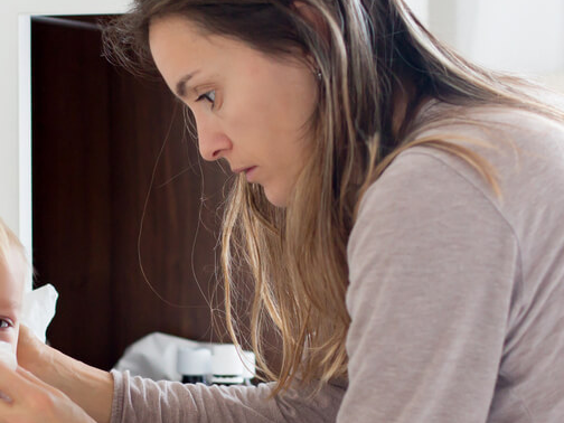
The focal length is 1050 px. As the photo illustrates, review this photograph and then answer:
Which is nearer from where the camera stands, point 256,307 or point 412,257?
point 412,257

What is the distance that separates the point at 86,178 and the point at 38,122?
0.56 ft

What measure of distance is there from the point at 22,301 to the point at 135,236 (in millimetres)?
866

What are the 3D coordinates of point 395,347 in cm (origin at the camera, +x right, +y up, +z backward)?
(9, -11, -90)

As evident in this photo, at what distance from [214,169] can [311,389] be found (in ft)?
2.96

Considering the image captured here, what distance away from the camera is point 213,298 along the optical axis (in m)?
2.09

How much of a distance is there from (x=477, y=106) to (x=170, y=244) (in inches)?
47.3

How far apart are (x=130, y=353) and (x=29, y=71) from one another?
615mm

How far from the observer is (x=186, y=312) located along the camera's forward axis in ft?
7.16

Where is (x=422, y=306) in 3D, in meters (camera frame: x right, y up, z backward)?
(0.11, -0.08, -0.89)

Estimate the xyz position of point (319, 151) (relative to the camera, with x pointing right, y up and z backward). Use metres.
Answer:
(0.04, 0.06, -1.09)

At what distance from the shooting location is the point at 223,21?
1079 millimetres

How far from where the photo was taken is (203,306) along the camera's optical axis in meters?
2.18

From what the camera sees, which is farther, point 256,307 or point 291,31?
point 256,307

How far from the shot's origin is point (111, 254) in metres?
2.15

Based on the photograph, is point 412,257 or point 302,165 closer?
point 412,257

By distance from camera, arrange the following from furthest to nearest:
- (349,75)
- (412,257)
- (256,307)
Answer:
1. (256,307)
2. (349,75)
3. (412,257)

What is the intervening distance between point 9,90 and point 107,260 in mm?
427

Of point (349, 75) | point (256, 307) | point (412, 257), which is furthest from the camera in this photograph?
point (256, 307)

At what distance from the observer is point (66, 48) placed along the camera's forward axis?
198 cm

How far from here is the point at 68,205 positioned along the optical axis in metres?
2.06

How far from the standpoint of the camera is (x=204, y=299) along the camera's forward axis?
2.19m

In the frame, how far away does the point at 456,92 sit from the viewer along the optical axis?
1.12 m
